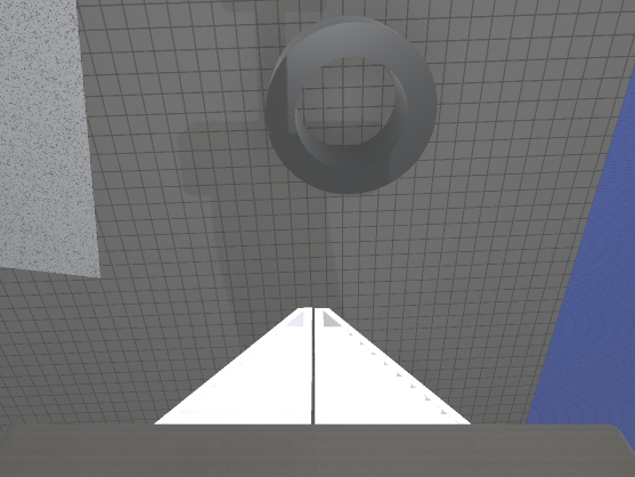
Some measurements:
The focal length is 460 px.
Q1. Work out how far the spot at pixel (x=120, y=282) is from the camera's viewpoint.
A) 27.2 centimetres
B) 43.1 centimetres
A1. B

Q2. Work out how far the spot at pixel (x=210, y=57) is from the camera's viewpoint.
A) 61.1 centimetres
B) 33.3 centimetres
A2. B

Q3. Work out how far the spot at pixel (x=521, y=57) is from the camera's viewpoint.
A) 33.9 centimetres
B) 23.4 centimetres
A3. A

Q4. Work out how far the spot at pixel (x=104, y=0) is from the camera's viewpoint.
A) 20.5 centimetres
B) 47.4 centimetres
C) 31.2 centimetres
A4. C

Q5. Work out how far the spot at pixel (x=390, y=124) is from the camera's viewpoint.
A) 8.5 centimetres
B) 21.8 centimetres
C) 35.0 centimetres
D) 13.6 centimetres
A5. C

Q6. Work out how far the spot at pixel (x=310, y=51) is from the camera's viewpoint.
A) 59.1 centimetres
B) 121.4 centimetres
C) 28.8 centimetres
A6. C

